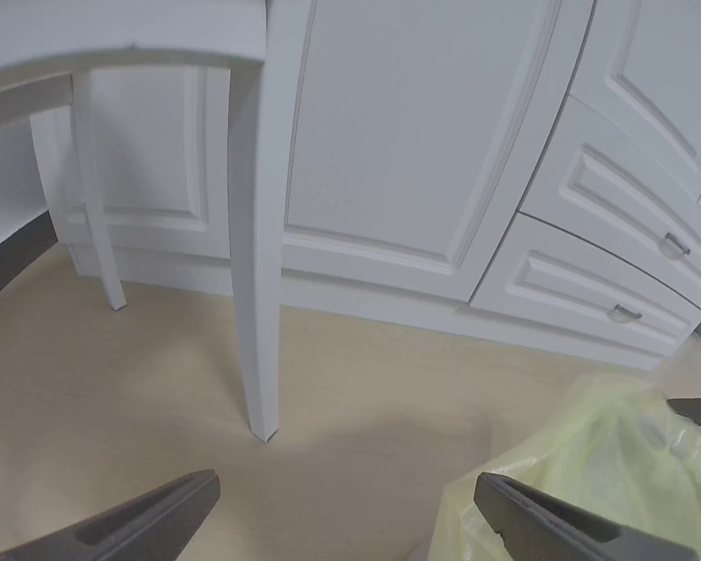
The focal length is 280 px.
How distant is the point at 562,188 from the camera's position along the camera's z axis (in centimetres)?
36.5

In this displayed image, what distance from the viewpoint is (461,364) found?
1.564 ft

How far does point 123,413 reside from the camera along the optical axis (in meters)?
0.275

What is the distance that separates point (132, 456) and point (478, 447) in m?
0.457

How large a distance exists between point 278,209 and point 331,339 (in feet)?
1.092

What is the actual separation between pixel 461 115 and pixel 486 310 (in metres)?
0.336

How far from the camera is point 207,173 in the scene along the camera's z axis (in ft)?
1.226

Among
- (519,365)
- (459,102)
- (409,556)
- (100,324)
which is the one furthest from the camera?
(519,365)

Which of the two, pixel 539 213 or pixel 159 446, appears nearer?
pixel 159 446

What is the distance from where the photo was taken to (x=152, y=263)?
1.506 feet

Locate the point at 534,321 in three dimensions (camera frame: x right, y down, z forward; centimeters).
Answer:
(37.5, 7.0, 51.6)

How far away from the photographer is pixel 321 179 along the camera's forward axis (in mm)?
384

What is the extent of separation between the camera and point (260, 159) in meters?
0.140

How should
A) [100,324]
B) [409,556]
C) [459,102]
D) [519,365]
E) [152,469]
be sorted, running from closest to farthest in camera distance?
[409,556] < [152,469] < [459,102] < [100,324] < [519,365]

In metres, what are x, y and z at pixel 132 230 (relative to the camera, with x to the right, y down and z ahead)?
(-0.366, -0.099, 0.414)

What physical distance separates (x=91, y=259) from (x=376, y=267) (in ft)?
1.819

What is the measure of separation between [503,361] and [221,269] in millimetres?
560

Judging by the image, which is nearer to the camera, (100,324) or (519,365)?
(100,324)

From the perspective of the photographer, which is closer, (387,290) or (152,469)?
(152,469)

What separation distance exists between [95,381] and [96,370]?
2.1 centimetres

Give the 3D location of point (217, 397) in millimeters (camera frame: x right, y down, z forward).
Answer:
(-177, 149, 331)

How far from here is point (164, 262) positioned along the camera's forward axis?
0.459 metres

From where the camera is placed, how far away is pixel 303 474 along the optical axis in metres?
0.271
